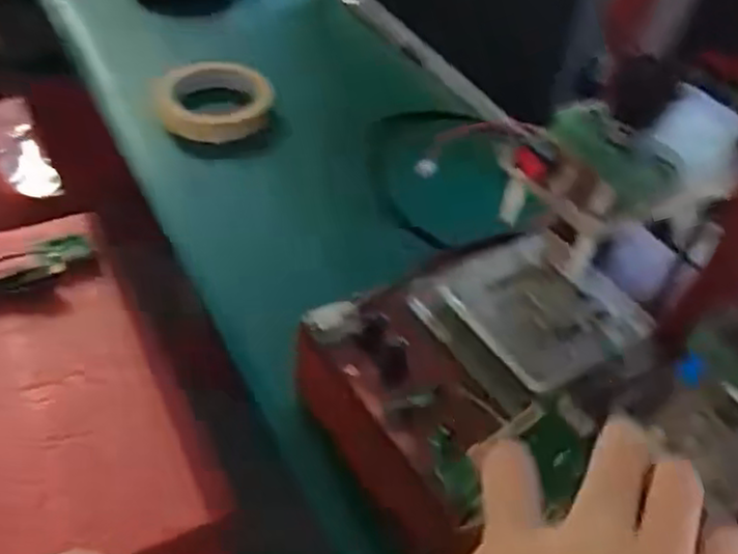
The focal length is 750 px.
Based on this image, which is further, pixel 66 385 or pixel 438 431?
pixel 66 385

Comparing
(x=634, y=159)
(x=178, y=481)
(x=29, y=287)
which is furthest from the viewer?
(x=29, y=287)

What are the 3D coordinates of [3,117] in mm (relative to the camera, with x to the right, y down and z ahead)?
(-533, -232, 1094)

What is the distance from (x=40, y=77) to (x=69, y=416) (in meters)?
1.010

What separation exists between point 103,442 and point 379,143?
14.52 inches

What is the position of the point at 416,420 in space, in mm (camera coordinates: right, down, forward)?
(24, 74, 387)

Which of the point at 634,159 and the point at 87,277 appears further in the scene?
the point at 87,277

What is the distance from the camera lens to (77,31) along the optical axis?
2.612ft

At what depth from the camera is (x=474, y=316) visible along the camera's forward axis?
16.41 inches

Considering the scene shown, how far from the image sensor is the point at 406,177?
2.244 ft

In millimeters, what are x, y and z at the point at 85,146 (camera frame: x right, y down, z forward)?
(-524, -240, 1386)

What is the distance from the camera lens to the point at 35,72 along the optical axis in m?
1.452

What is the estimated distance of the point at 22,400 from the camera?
67.8 cm

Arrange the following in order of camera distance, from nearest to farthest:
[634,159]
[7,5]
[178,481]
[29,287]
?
1. [634,159]
2. [178,481]
3. [29,287]
4. [7,5]

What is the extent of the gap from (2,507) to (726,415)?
1.703 feet

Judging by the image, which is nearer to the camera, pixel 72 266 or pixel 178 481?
pixel 178 481

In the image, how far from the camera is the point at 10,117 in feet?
3.597

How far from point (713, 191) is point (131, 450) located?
1.704 feet

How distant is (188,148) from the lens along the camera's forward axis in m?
0.655

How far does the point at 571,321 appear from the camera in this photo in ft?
1.381

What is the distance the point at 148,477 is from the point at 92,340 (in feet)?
0.530

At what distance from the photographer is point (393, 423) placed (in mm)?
390

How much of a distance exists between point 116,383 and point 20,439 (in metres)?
0.095
